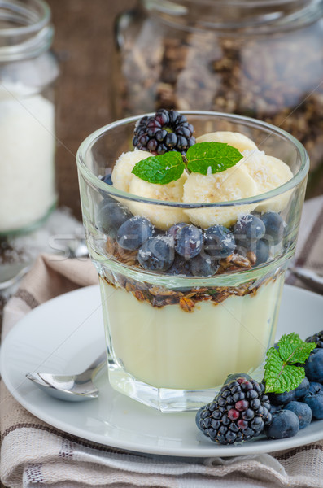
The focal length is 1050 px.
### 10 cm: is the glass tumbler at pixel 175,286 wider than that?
No.

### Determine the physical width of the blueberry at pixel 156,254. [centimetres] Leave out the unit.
1.3

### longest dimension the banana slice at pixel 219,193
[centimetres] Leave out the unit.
2.7

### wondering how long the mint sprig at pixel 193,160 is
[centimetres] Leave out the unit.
3.9

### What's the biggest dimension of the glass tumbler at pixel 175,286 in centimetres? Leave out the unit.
10.9

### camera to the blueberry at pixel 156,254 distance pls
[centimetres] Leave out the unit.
35.8

